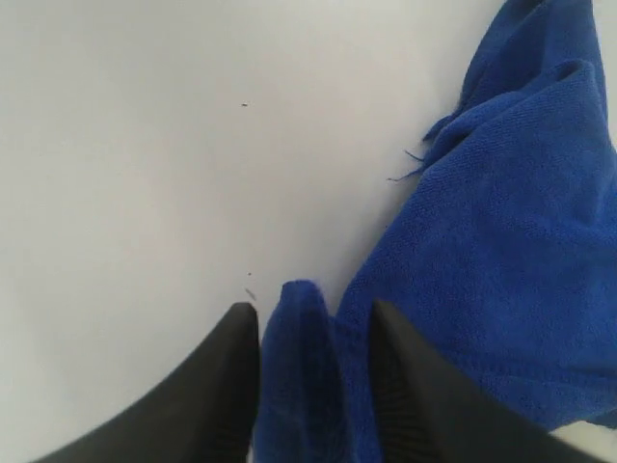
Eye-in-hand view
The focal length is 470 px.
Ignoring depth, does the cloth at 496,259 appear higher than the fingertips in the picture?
yes
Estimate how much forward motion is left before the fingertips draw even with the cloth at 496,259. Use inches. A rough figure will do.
roughly 4 in
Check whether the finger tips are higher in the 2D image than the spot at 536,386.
yes
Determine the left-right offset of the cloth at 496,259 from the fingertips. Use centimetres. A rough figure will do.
8 cm to the right
